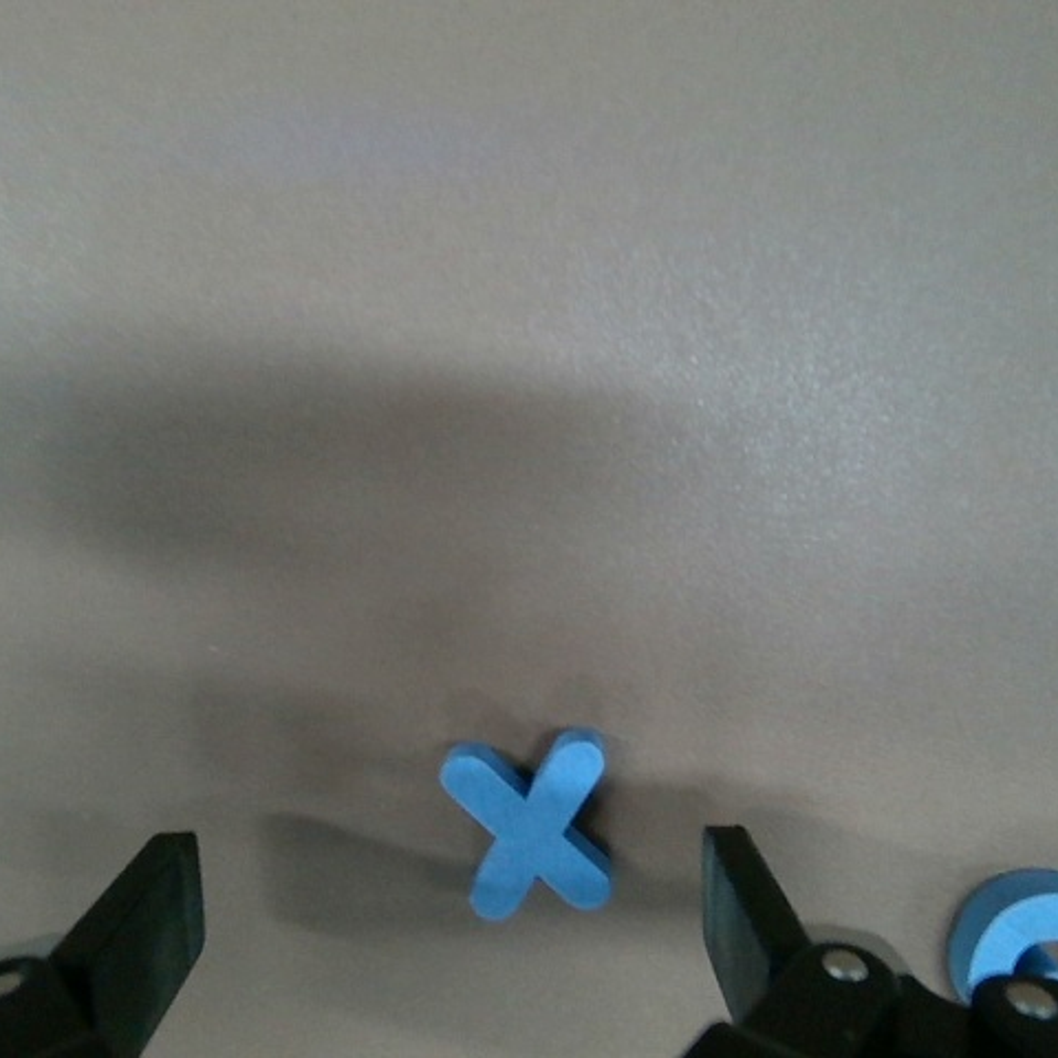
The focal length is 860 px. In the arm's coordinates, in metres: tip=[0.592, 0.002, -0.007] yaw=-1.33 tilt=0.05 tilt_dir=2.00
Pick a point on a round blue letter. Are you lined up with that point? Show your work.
Round blue letter: at (1048, 957)
Where the gripper would land: (454, 842)
Error right in the image ≈ 0.112 m
Error up in the image ≈ -0.022 m
Image right, in the arm's axes = (cos(yaw), sin(yaw)) = (cos(-1.33), sin(-1.33)) = (0.238, -0.971)
Image up, in the arm's axes = (-sin(yaw), cos(yaw)) = (0.971, 0.238)
Move = error right · image right + error up · image up = 0.112 · (0.238, -0.971) + (-0.022) · (0.971, 0.238) = (0.005, -0.114) m
Target = tip + move = (0.592, 0.002) + (0.005, -0.114) = (0.597, -0.112) m
Length of the move = √(0.005² + (-0.114)²) = 0.114 m
Lined up (within 0.02 m)? 0.114 ≥ 0.02, so no
